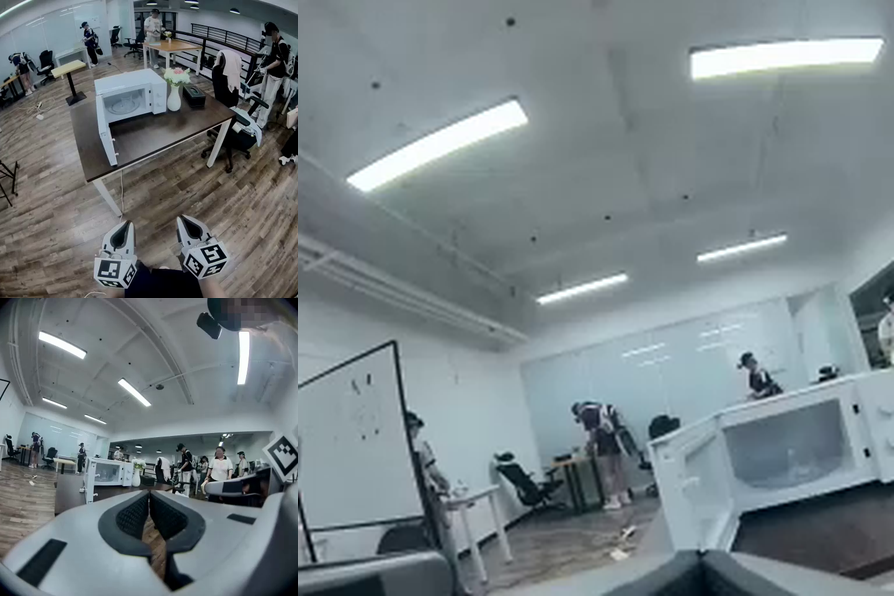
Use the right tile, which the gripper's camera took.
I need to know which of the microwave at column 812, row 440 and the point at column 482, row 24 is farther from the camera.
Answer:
point at column 482, row 24
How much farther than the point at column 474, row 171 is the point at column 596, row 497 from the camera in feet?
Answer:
2.7
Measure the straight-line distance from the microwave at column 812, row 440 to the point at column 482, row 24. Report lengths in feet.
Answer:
10.6
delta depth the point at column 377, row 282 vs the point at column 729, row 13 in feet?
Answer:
3.8
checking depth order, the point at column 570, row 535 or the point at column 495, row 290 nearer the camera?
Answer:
point at column 570, row 535
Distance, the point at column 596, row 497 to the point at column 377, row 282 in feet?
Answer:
12.4
